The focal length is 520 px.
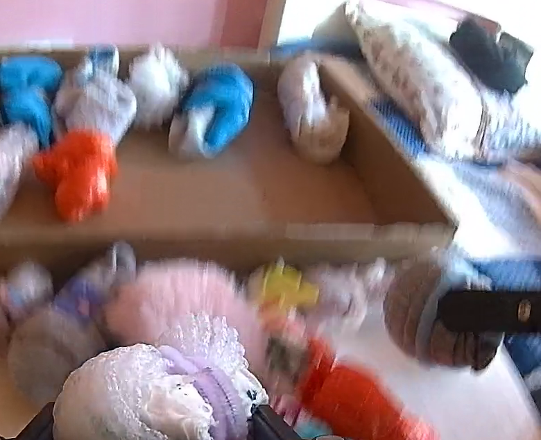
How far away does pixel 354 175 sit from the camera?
398 millimetres

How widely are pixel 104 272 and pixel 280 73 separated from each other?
0.285 meters

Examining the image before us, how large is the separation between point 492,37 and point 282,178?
0.818 meters

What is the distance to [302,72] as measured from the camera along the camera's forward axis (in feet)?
1.407

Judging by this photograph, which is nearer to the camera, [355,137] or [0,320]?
[0,320]

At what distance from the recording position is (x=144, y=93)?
35.0 cm

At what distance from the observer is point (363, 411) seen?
0.208m

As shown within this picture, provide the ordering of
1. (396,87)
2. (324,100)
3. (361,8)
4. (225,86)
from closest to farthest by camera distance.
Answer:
(225,86)
(324,100)
(396,87)
(361,8)

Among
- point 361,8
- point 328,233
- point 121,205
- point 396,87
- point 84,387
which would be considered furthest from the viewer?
point 361,8

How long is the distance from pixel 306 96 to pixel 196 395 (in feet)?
1.052

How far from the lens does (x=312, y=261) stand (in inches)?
10.89

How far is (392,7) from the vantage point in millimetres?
1011

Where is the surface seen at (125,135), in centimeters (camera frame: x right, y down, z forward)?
(-10.1, -6.2, 36.0)

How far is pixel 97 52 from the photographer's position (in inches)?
14.32

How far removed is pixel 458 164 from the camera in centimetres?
79.3

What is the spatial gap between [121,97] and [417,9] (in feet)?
2.969

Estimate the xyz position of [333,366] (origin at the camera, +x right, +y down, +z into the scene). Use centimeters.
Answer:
(3.0, 6.4, 22.7)

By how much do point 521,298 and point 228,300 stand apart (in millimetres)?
114

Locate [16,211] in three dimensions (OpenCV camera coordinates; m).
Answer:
(-0.144, -0.008, 0.274)

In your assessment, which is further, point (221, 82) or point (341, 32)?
point (341, 32)

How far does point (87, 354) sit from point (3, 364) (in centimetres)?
5.6

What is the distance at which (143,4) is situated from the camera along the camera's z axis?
0.899 m

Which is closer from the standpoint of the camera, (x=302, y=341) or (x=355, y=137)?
(x=302, y=341)
